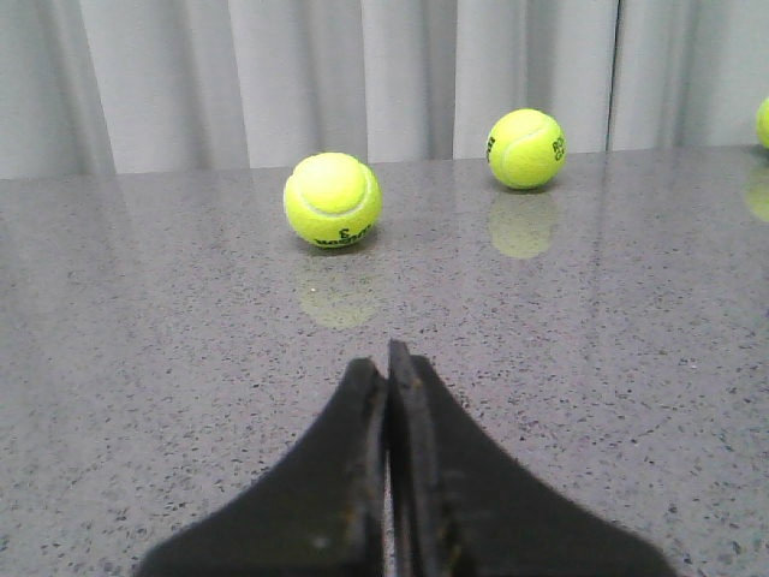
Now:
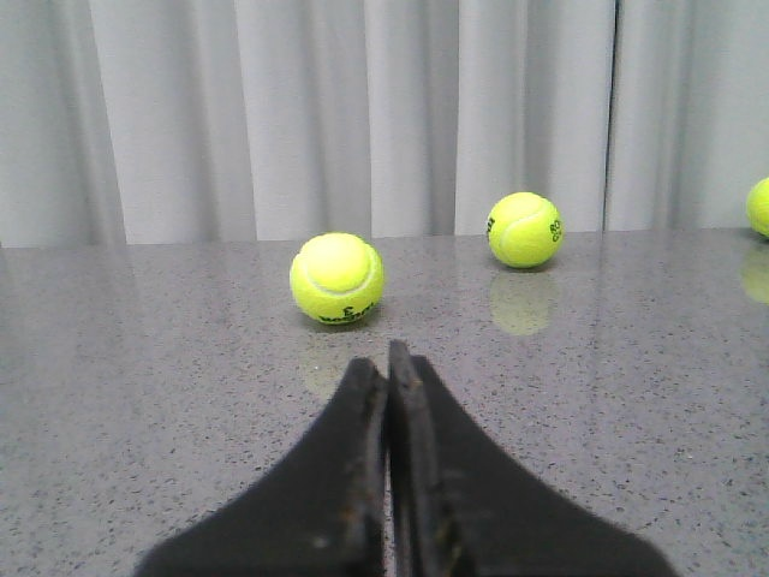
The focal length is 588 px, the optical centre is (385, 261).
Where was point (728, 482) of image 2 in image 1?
[732, 390]
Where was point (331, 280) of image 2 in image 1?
[325, 202]
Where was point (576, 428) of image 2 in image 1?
[577, 342]
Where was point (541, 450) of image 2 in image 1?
[541, 363]
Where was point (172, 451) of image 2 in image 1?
[168, 371]
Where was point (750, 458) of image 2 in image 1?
[754, 367]
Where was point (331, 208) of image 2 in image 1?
[325, 132]
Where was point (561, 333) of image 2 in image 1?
[563, 251]
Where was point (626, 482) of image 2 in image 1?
[628, 392]
